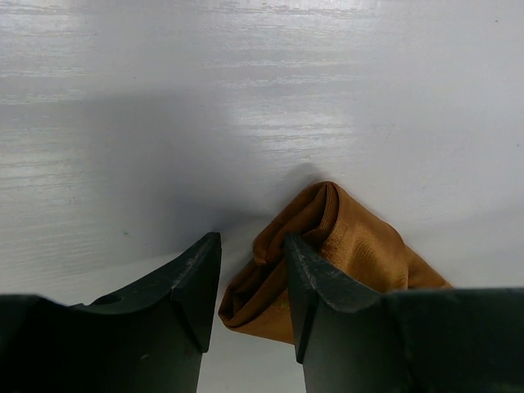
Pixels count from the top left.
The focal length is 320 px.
* **the cloth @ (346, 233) left/right of gripper:** right
